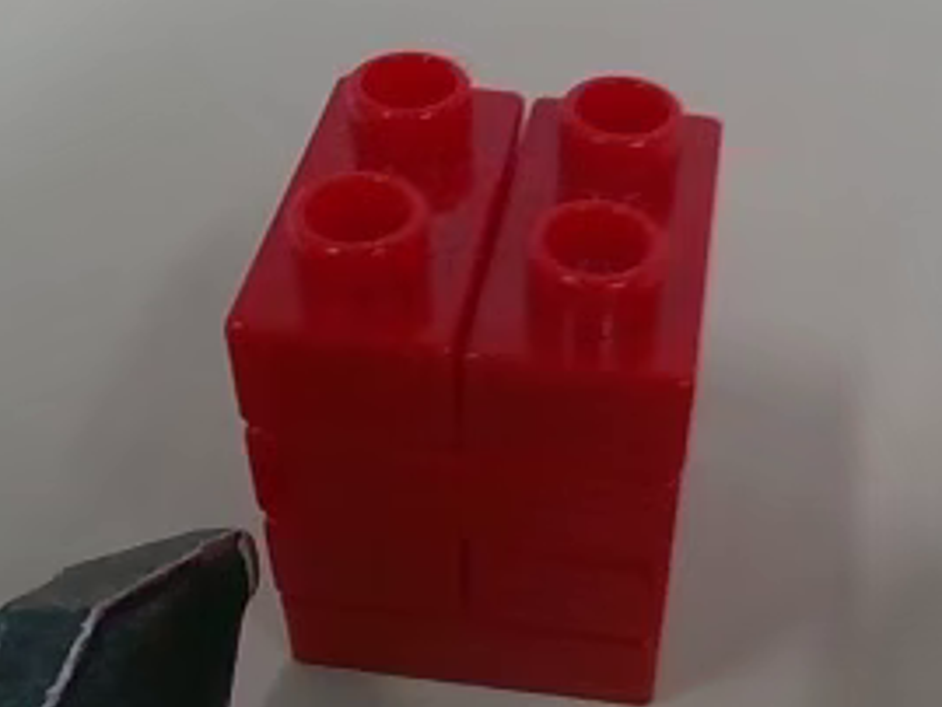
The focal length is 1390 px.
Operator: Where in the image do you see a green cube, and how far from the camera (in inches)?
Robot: There isn't a green cube in this view.
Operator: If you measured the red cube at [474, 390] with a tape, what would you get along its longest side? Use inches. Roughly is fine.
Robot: around 2 in
